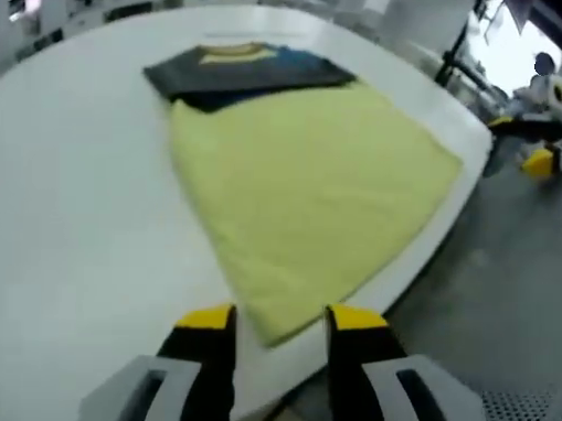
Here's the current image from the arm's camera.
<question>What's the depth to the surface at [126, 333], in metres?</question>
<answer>About 0.105 metres</answer>
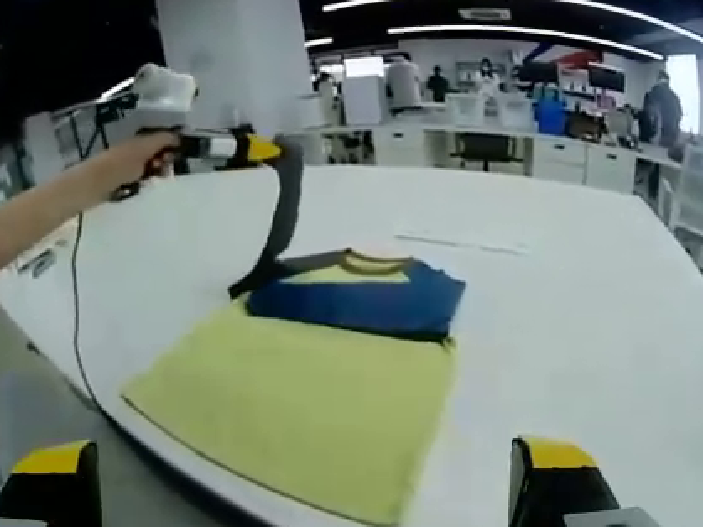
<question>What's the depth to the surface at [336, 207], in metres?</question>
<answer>About 0.916 metres</answer>
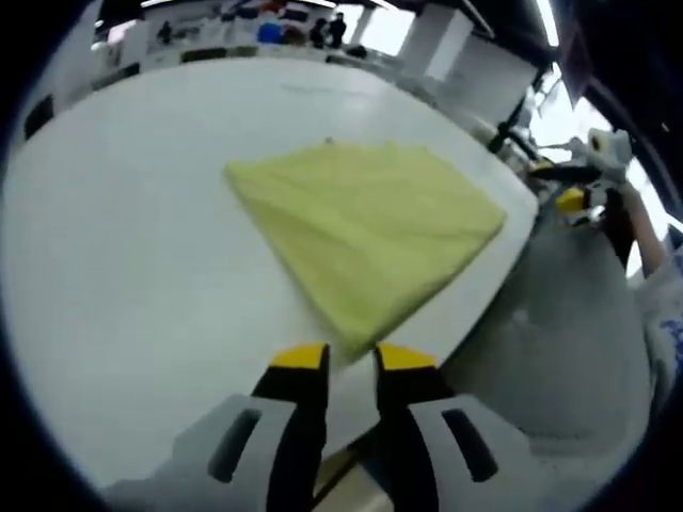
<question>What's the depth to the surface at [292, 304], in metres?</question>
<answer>About 0.142 metres</answer>
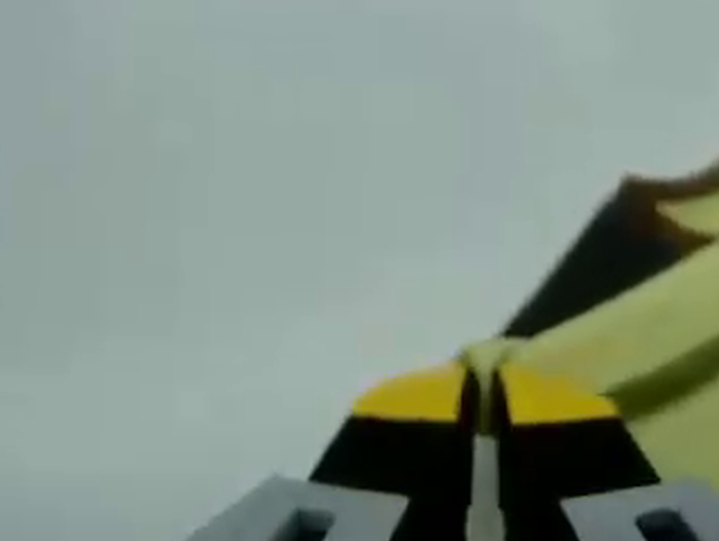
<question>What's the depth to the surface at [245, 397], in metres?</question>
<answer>About 0.171 metres</answer>
